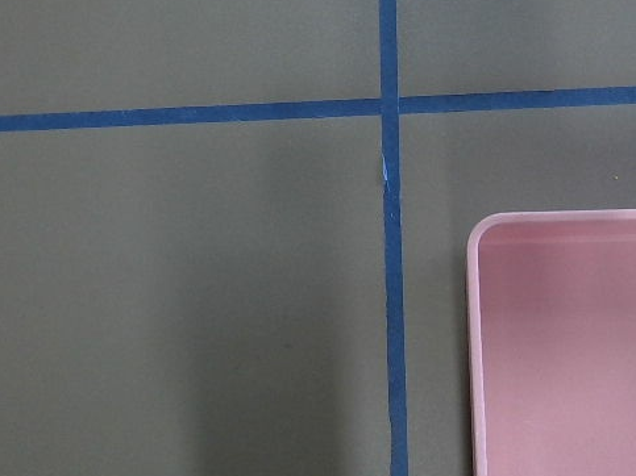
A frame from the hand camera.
Checking: how far is the surface at (x=91, y=360) from the surface at (x=408, y=350)? Answer in inches. 7.5 inches or so.
What distance is the surface at (x=91, y=360) from the camera at? Answer in inches. It's about 14.8 inches away.
Can you tell how far the surface at (x=412, y=334) is from the camera? Answer in inches. Maybe 13.8 inches.
